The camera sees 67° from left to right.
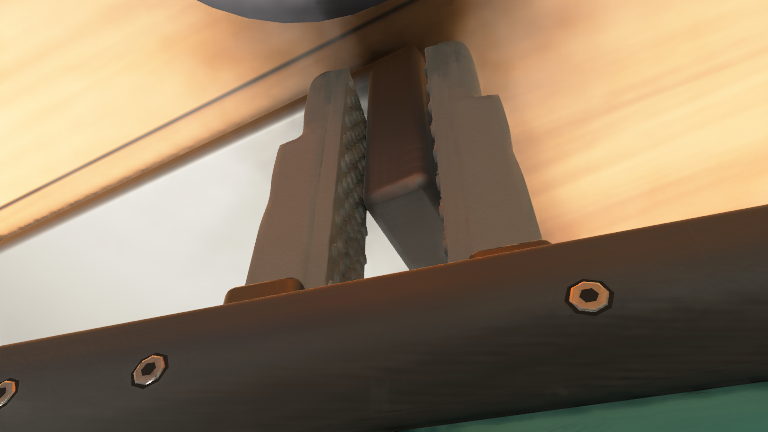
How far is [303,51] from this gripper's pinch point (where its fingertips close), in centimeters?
3.6

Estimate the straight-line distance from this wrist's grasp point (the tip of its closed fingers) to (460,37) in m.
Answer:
0.031

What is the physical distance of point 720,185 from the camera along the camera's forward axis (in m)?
0.199

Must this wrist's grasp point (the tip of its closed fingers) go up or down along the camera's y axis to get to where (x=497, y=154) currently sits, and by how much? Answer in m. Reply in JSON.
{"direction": "down", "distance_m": 0.022}

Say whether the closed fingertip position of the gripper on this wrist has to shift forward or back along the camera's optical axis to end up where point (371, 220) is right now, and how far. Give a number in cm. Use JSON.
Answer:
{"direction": "forward", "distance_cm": 5.1}

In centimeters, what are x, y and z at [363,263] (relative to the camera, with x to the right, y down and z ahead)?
(-0.4, 1.0, 11.6)

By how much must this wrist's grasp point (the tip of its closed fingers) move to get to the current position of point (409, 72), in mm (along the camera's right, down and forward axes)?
(4, -5, 3)

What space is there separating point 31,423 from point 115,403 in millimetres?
11

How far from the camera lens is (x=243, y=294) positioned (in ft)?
0.286

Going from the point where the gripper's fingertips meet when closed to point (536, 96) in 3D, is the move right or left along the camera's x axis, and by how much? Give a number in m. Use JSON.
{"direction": "right", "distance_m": 0.044}

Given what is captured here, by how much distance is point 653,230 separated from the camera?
0.208 ft

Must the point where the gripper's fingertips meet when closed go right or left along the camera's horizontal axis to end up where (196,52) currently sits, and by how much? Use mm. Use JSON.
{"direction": "left", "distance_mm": 58}

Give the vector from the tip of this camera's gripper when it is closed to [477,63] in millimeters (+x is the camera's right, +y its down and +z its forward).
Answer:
(25, -13, 21)

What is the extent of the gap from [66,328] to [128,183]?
8.8 centimetres

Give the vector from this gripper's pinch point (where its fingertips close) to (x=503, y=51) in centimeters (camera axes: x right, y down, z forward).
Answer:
(3.2, -1.5, 1.8)

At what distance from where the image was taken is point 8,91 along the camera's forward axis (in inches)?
6.95

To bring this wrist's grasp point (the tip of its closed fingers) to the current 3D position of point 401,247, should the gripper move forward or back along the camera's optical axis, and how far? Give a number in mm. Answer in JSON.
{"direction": "back", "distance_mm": 20}

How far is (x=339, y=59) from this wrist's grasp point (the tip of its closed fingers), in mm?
29

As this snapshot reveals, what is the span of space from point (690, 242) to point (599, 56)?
0.122 m

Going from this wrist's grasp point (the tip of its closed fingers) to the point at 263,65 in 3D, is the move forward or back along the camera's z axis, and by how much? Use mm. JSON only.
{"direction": "forward", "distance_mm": 21}
